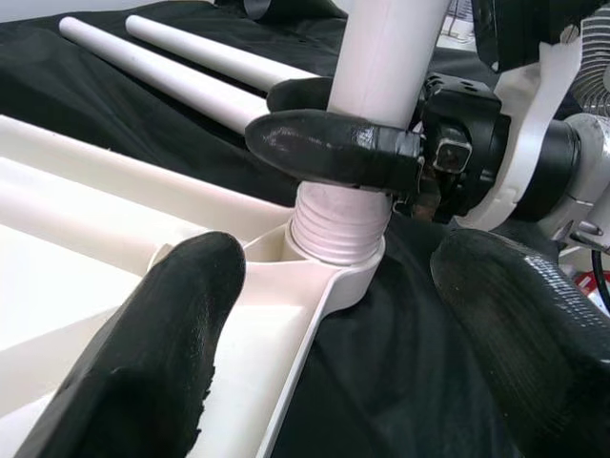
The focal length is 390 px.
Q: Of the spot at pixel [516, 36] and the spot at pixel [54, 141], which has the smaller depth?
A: The spot at pixel [516, 36], by the look of it.
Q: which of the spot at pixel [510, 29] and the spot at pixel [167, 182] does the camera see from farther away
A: The spot at pixel [167, 182] is deeper.
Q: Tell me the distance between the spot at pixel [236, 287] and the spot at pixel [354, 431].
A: About 12.4 centimeters apart.
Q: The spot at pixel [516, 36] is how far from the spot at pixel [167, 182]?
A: Approximately 19.6 centimeters.
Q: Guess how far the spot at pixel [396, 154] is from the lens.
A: Its depth is about 15.1 centimeters.
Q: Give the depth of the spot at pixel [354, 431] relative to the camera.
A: I'd estimate 18.1 centimeters.
